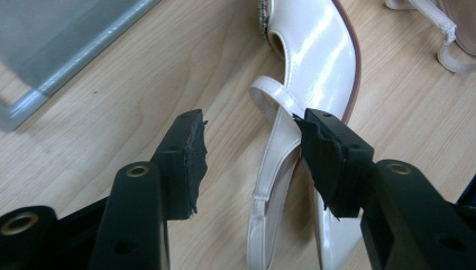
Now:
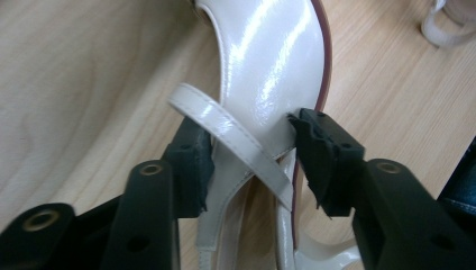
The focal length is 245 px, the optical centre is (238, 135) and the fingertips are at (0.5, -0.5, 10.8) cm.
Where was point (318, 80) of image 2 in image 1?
[350, 84]
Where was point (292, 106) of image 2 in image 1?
[334, 101]
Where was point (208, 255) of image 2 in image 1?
[262, 205]
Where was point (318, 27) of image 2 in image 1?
[352, 47]
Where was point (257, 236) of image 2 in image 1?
[297, 211]
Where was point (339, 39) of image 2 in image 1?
[368, 62]
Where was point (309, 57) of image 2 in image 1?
[345, 67]
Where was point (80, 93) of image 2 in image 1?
[177, 87]
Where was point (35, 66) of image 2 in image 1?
[151, 67]
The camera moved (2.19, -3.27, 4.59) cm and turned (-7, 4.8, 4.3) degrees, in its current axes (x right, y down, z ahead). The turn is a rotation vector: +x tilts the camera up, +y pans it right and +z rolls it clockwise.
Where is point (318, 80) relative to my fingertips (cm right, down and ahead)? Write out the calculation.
Same point in image 1: (350, 84)
Lens distortion: small
Without the rotation = (350, 84) rotated by (7, -4.8, -4.3) degrees = (324, 46)
Disparity in y = 46 - 80 = -34 px
Pixels from centre = 46 - 135 = -89 px
Depth = (focal length * move down - pixels from centre * move ahead) / disparity = (245 * (-3.27) - (-89) * 4.59) / (-34) = (-801.15 - (-408.51)) / (-34) = -392.64 / (-34) = 11.5 cm
Right of the camera = (x - centre x) * depth / focal length = (318 - 238) * 11.5 / 245 = 3.8 cm
Down from the camera = (y - centre y) * depth / focal length = (80 - 135) * 11.5 / 245 = -2.6 cm
From the fingertips = (right, down, depth) - fingertips = (3.8, -2.6, 11.5) - (0.5, -0.5, 10.8) = (3.3, -2.1, 0.7) cm
Between the fingers? no
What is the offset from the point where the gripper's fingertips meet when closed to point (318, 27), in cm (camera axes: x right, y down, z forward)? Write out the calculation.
Same point in image 1: (352, 47)
Lens distortion: small
Without the rotation = (352, 47) rotated by (7, -4.8, -4.3) degrees = (325, 7)
Disparity in y = 7 - 27 = -20 px
Pixels from centre = 7 - 135 = -128 px
Depth = (focal length * move down - pixels from centre * move ahead) / disparity = (245 * (-3.27) - (-128) * 4.59) / (-20) = (-801.15 - (-587.52)) / (-20) = -213.63 / (-20) = 10.7 cm
Right of the camera = (x - centre x) * depth / focal length = (318 - 238) * 10.7 / 245 = 3.5 cm
Down from the camera = (y - centre y) * depth / focal length = (27 - 135) * 10.7 / 245 = -4.7 cm
From the fingertips = (right, down, depth) - fingertips = (3.5, -4.7, 10.7) - (0.5, -0.5, 10.8) = (3.0, -4.2, -0.1) cm
Between the fingers? no
